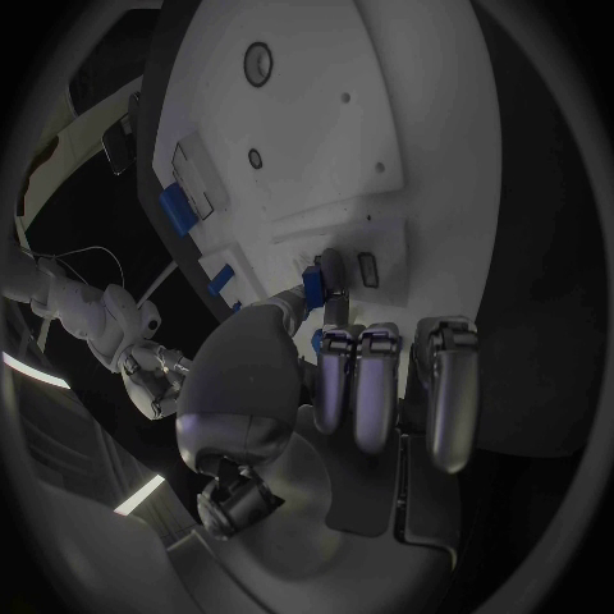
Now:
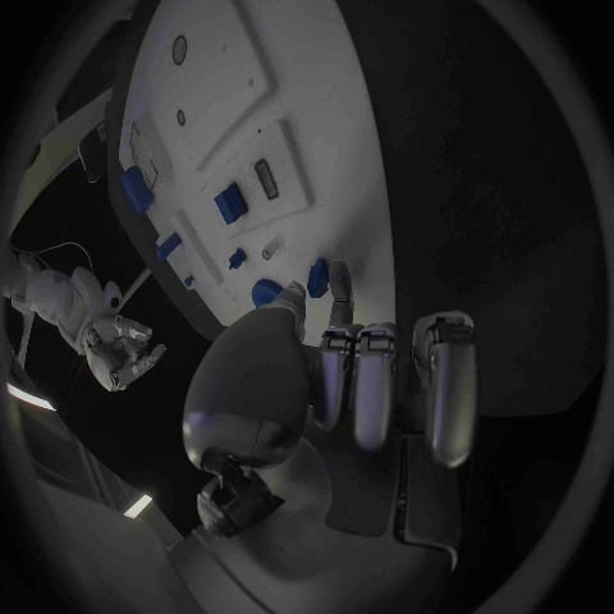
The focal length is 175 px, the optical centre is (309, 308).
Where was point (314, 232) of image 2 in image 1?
[399, 318]
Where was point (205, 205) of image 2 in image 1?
[276, 259]
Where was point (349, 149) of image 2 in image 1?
[458, 274]
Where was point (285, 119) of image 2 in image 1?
[405, 222]
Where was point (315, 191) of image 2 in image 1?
[413, 292]
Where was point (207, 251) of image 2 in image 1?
[264, 288]
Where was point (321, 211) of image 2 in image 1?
[413, 308]
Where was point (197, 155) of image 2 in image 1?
[276, 210]
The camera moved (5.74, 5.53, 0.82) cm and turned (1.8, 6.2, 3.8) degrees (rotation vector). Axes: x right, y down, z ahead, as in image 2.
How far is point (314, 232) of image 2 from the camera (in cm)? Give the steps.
Same point in image 1: (399, 318)
Lens distortion: too large to triangulate
Depth ≈ 13.5 cm
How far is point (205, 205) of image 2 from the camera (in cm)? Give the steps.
Same point in image 1: (276, 259)
Lens distortion: too large to triangulate
Depth ≈ 15.0 cm
